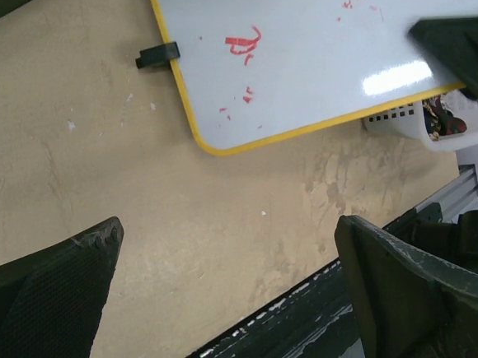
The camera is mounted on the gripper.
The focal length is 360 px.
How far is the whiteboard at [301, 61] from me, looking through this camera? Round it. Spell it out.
Twenty-eight centimetres.

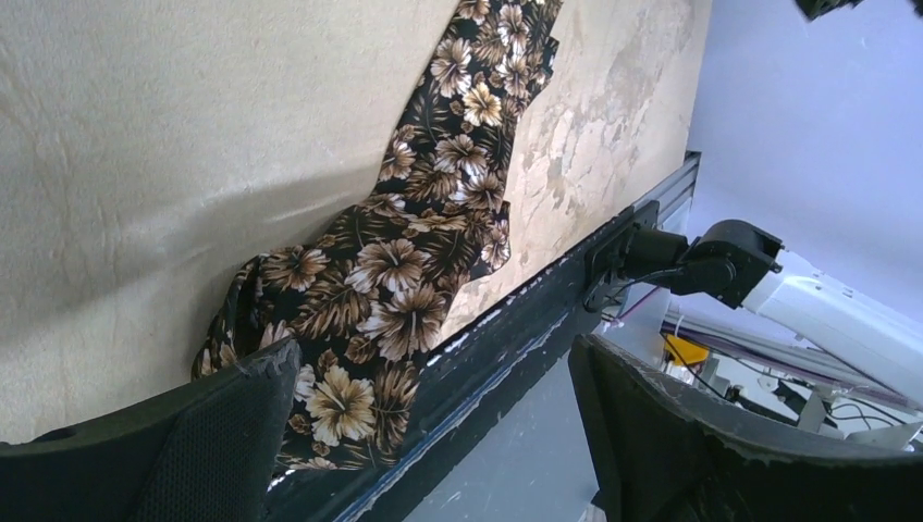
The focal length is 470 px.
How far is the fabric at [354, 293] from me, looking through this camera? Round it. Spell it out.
Seventeen centimetres.

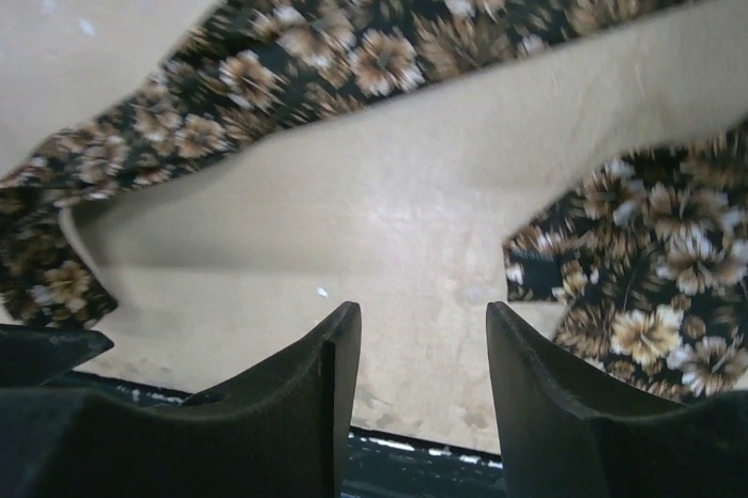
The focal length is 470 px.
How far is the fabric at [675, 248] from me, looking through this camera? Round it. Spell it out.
Eighteen centimetres.

